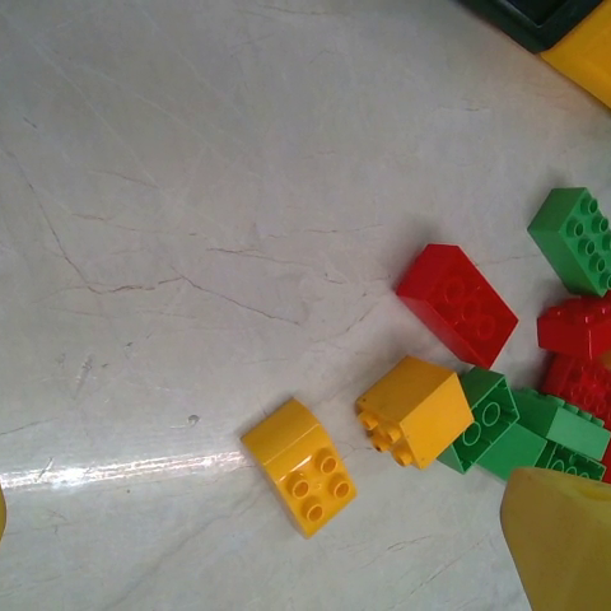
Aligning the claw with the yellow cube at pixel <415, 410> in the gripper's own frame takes 75 mm to the right and 68 mm down.
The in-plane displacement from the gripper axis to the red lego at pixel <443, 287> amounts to 91 mm to the right and 21 mm down.
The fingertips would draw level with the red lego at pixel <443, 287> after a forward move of 145 mm.
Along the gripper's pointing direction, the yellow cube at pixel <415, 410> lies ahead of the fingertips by 114 mm.
